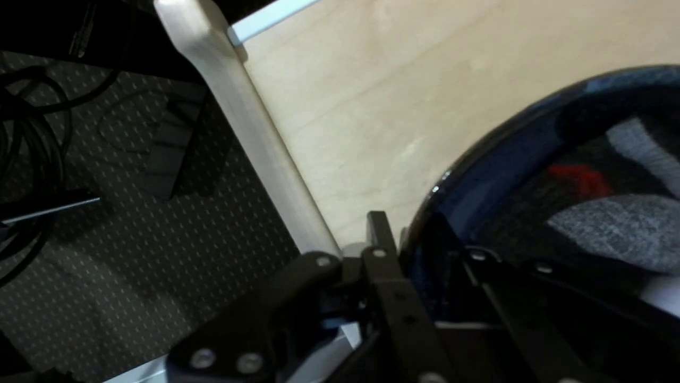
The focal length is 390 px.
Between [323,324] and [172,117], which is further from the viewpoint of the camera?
[172,117]

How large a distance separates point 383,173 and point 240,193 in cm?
77.4

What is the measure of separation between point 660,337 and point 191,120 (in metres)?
0.872

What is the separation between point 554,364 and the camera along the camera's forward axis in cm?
7.4

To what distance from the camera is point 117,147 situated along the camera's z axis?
36.08 inches

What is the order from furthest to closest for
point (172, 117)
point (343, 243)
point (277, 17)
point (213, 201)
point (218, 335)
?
point (213, 201) > point (172, 117) > point (343, 243) > point (277, 17) > point (218, 335)

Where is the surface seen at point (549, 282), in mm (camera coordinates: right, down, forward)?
(62, 26, 115)

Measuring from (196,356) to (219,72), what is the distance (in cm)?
13.9

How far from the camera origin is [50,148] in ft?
1.171

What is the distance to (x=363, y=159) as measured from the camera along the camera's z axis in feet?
0.655

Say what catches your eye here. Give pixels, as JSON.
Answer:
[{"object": "bowl", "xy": [494, 181]}]

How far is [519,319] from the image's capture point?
3.55 inches

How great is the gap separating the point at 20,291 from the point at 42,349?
175 mm

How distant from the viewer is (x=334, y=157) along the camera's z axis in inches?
7.87

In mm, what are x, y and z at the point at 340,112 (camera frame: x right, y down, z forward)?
(0, -40, 194)

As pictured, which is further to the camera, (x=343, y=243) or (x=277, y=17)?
(x=343, y=243)

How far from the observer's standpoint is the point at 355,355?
0.087m

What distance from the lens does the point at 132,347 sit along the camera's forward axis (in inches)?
40.92
